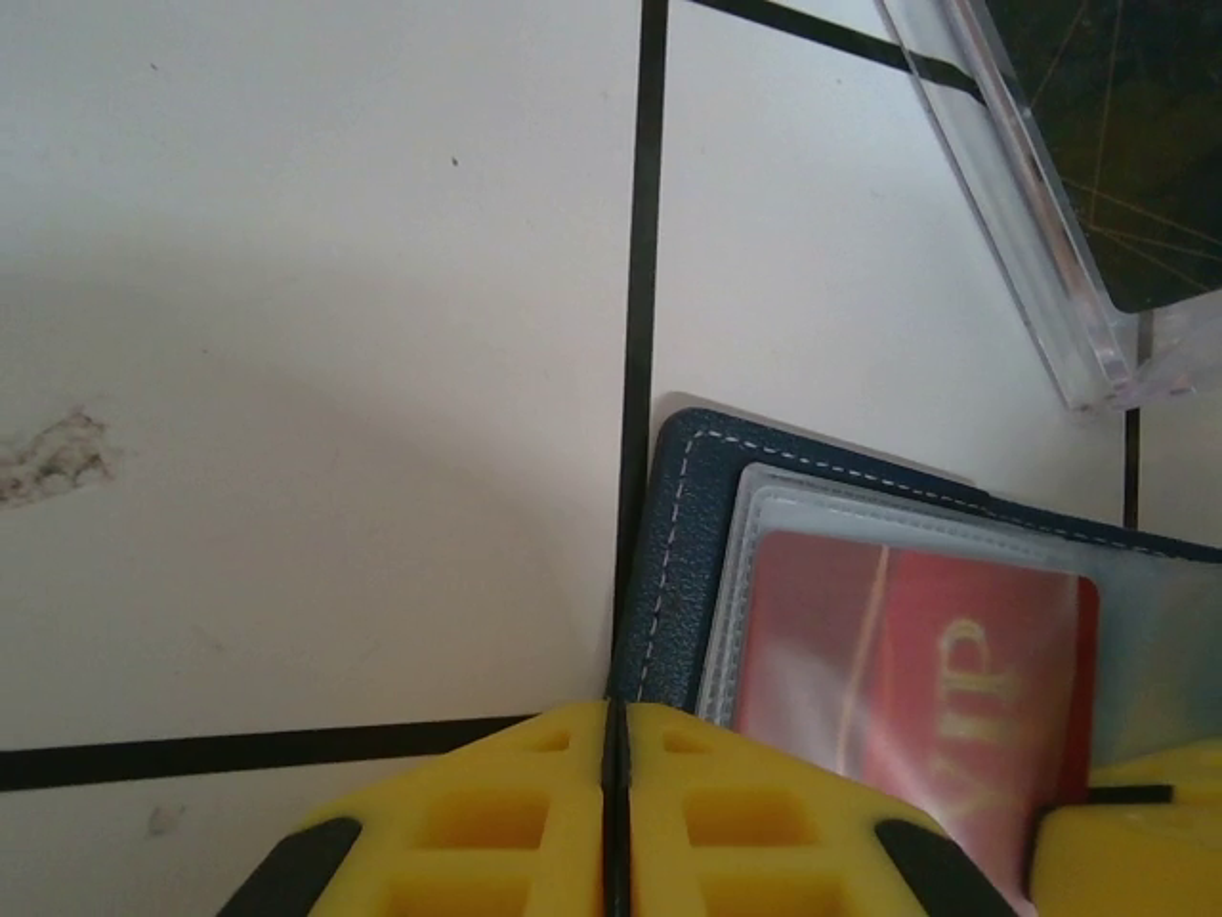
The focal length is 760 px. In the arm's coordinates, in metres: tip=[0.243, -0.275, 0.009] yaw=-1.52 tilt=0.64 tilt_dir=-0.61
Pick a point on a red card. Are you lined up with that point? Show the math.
Red card: at (898, 669)
Spot straight below the gripper: (607, 729)
Offset right in the picture ≈ 0.037 m
Offset up in the picture ≈ 0.007 m
Picture right, in the arm's axes = (cos(yaw), sin(yaw)) = (cos(-1.52), sin(-1.52)) = (0.051, -0.999)
Picture up, in the arm's axes = (-sin(yaw), cos(yaw)) = (0.999, 0.051)
Move = offset right × picture right + offset up × picture up = 0.037 × (0.051, -0.999) + 0.007 × (0.999, 0.051) = (0.009, -0.037) m
Target = tip + move = (0.243, -0.275) + (0.009, -0.037) = (0.252, -0.312) m
Distance to move = √(0.009² + (-0.037)²) = 0.038 m
Lined up (within 0.02 m)? 0.038 ≥ 0.02, so no
